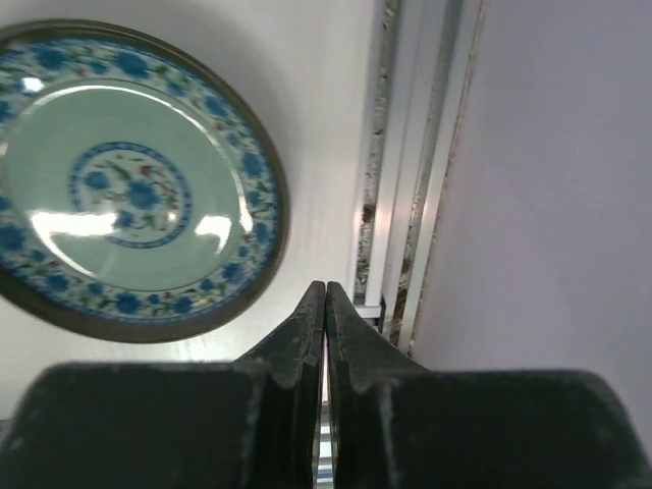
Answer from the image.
In this image, the spot at pixel (x=54, y=188) is behind the spot at pixel (x=596, y=105) by roughly 4.9 centimeters.
The z-distance from the camera to the spot at pixel (x=134, y=28) is 15.6 centimeters.
A straight line from the spot at pixel (x=587, y=137) to the spot at pixel (x=578, y=41) would be 3.5 centimeters long.
distance from the spot at pixel (x=596, y=105) to the spot at pixel (x=209, y=266) is roughly 18.3 centimeters
